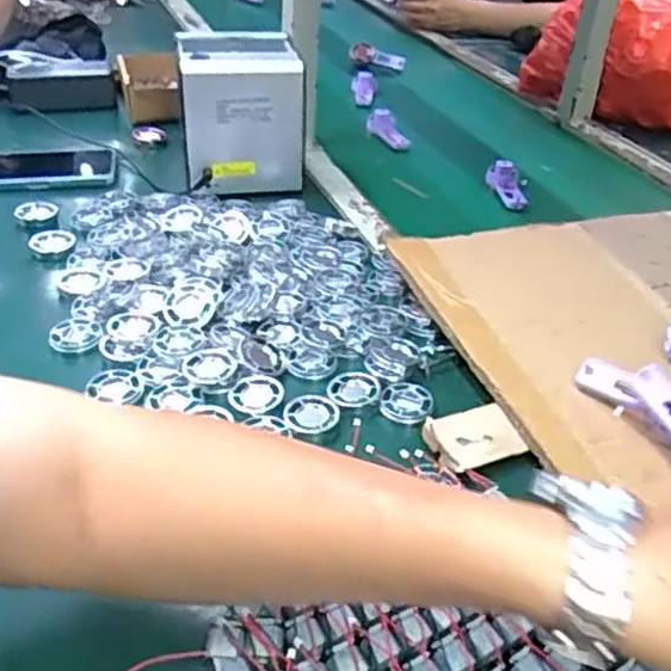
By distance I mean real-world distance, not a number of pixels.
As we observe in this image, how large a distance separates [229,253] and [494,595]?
456 mm

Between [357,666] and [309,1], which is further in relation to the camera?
[309,1]

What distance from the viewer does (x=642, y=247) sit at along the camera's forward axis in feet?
2.484

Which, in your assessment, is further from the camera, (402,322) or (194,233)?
(194,233)

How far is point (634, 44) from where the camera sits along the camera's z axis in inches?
43.38

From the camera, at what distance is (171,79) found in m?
1.081

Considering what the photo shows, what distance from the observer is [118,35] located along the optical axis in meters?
1.517

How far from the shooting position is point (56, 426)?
0.361 meters

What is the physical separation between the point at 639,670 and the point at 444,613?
10.2 centimetres

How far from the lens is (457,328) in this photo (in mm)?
628

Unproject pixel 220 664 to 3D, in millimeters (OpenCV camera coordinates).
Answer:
(-56, 162, 401)

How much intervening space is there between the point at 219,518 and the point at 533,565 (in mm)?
137

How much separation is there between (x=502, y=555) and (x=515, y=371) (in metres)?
0.277

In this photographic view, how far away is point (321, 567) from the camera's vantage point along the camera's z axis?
13.81 inches

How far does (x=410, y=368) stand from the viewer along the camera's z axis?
0.609 metres

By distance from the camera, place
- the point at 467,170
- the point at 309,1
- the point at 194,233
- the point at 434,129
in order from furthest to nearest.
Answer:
1. the point at 434,129
2. the point at 467,170
3. the point at 309,1
4. the point at 194,233

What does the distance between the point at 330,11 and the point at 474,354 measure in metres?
1.286

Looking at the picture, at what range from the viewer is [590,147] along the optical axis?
3.587 feet

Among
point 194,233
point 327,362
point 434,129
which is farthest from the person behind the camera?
point 434,129

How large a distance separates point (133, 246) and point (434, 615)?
1.483 ft

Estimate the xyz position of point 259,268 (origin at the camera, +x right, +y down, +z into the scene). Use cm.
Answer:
(-6.7, -6.0, 70.0)

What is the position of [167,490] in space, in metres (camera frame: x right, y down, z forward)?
(-0.074, 0.069, 0.359)

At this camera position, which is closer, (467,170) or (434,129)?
(467,170)
